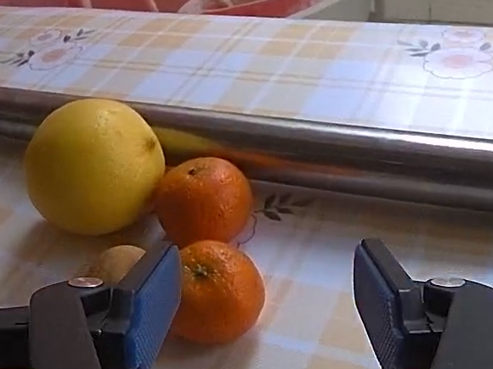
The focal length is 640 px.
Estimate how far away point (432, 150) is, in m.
0.233
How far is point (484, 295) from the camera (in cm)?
9.0
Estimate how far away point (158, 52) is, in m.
0.408
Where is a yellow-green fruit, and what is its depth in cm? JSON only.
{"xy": [91, 161], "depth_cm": 23.7}
